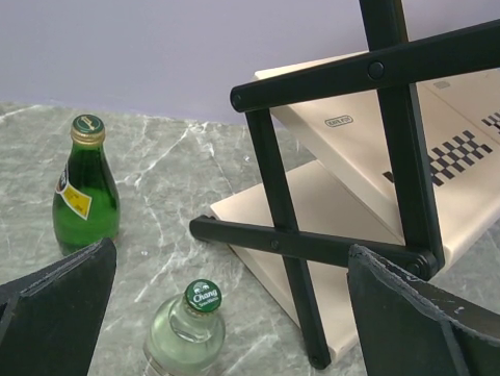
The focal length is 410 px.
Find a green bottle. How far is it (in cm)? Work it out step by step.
Location: (86, 206)
Opposite edges: (55, 188), (112, 177)
Span in pixels = sqrt((112 - 55)^2 + (188 - 177)^2) = 58 px
Actual span ≈ 5.4 cm
Distance = focal length * actual span / span in pixels = 410 * 5.4 / 58 = 38.2 cm
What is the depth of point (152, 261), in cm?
49.5
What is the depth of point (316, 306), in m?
0.440
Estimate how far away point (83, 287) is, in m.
0.122
